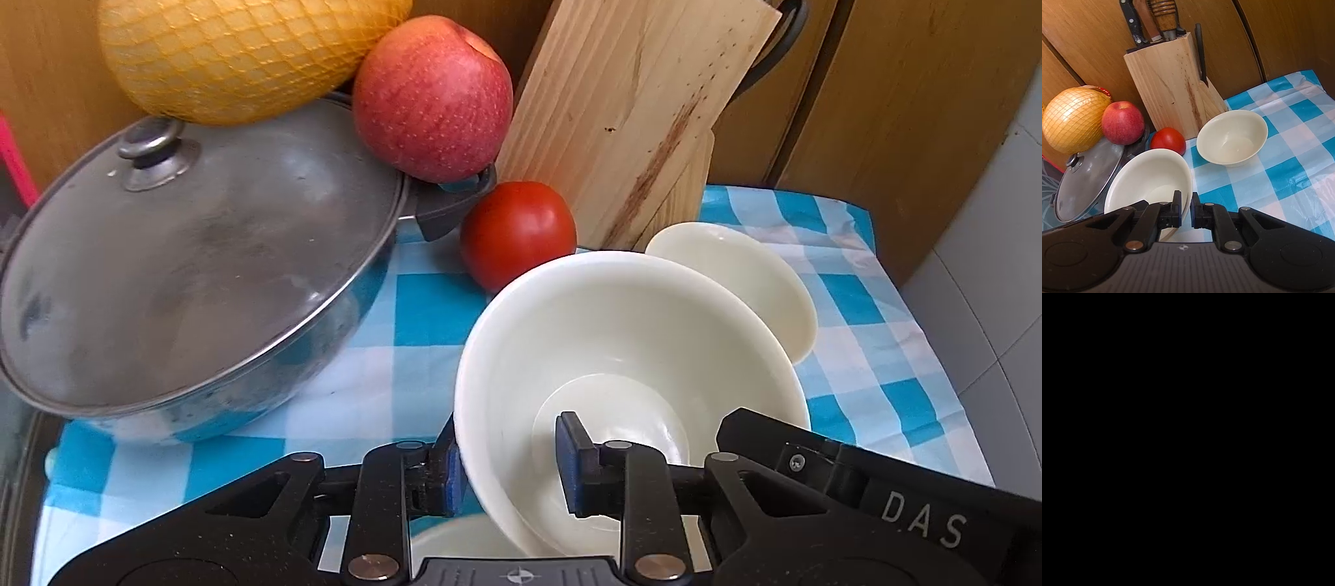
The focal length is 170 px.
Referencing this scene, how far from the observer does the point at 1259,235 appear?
5.9 centimetres

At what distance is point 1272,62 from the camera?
32.8cm

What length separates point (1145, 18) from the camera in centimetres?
22.2

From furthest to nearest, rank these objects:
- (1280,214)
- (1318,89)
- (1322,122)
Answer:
(1318,89)
(1322,122)
(1280,214)

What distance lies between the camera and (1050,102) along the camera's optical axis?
252 millimetres

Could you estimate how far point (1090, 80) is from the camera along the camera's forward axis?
31.6cm

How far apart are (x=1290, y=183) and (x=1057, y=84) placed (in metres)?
0.53

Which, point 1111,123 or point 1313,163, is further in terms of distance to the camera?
point 1111,123

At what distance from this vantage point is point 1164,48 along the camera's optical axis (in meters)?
0.23

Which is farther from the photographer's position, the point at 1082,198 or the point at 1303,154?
the point at 1082,198

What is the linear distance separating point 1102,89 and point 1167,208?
1.076 ft

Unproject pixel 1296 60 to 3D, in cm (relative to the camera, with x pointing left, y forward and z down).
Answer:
(-27.2, 31.8, -22.2)

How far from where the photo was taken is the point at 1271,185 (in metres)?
0.21

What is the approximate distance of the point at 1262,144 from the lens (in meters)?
0.21

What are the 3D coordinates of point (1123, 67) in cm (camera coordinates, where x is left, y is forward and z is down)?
(13.7, 31.3, -17.1)

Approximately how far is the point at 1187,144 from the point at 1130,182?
0.19 m

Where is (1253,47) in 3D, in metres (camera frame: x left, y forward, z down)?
(-0.146, 0.313, -0.224)

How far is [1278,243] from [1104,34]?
0.39 metres

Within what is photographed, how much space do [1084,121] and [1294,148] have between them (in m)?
0.37

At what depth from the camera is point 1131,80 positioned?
1.105ft

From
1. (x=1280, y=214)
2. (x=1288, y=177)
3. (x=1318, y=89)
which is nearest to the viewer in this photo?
(x=1280, y=214)

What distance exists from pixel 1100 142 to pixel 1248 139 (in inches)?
11.77
